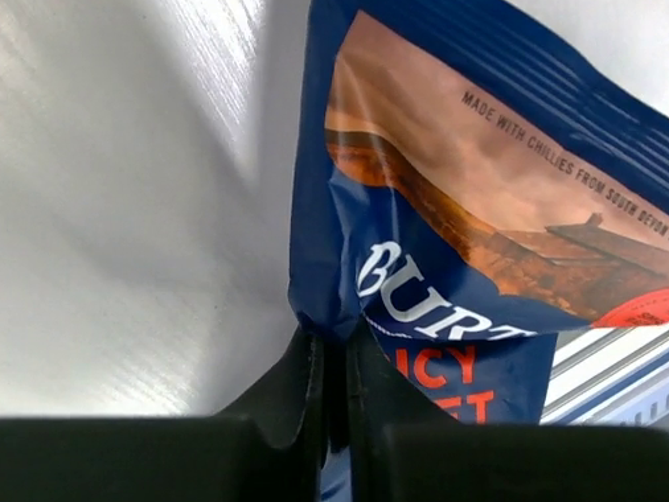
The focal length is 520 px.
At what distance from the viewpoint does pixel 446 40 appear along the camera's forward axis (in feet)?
0.303

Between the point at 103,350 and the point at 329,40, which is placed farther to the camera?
the point at 103,350

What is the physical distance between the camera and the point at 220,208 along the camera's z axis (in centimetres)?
13.1

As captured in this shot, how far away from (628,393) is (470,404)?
17.6 cm

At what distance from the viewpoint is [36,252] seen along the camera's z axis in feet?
0.398

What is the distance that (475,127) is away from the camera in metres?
0.096

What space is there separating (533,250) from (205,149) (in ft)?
0.253

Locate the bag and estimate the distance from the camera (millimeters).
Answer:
(504, 243), 106 millimeters

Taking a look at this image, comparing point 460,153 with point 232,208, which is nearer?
point 460,153

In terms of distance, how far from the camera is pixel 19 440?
0.109 feet

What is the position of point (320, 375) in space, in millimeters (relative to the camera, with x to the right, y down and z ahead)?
(-3, 24, 98)

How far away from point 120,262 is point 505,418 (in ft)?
0.384

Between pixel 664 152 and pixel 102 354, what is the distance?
0.474 feet

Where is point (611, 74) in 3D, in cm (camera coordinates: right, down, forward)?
(8.2, -5.2, 15.1)

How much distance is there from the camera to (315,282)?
110 mm

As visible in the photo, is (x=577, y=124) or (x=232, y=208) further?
(x=232, y=208)

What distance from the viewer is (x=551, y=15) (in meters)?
0.133

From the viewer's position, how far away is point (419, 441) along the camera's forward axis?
1.28 inches
